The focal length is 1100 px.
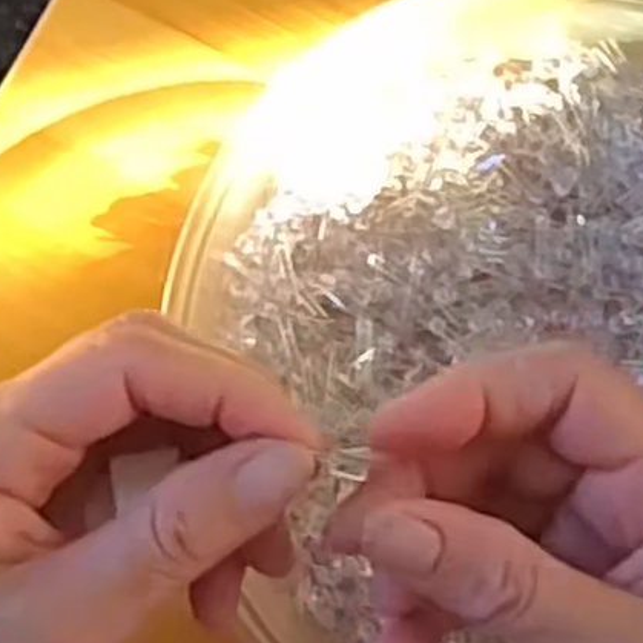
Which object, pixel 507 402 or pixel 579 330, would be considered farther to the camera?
pixel 579 330

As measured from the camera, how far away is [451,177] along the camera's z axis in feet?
1.082

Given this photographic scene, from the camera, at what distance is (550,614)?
216mm

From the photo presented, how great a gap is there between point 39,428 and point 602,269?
0.183 m

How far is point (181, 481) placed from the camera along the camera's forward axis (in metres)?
0.226

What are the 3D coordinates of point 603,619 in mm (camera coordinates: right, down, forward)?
(56, 59, 217)

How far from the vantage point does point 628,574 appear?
0.230 meters

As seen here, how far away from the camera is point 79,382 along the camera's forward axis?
22.6cm

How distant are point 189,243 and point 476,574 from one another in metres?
0.125

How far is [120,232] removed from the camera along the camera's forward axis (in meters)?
0.333

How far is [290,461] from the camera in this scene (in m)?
0.229

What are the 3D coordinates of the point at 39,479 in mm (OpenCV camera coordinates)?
(-59, 33, 231)

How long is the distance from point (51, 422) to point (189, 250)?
0.273ft

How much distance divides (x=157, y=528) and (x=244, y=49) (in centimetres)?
17.8

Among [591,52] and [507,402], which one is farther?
[591,52]

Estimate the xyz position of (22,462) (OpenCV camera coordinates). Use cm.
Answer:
(-6.2, 2.9, 22.7)

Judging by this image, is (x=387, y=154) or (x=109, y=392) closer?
(x=109, y=392)

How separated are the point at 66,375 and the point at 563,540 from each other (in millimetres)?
118

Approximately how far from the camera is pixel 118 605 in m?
0.221

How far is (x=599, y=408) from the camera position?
0.755 ft

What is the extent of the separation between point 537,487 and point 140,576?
9.1 cm
